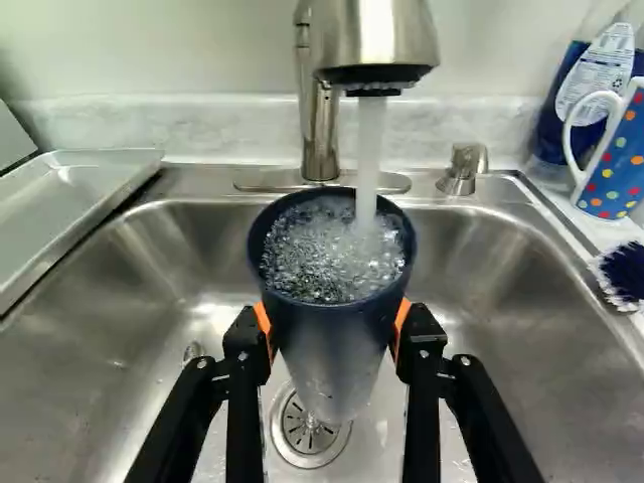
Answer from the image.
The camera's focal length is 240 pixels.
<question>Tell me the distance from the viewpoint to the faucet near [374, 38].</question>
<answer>About 8.3 cm.</answer>
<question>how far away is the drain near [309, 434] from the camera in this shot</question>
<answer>32.8 cm.</answer>
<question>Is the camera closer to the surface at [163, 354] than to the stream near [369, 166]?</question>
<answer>No.</answer>
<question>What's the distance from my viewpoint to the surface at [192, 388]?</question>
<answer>About 10.7 cm.</answer>
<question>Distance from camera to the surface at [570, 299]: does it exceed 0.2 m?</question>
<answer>Yes.</answer>
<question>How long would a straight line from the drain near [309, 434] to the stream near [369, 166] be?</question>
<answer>roughly 36.3 cm</answer>
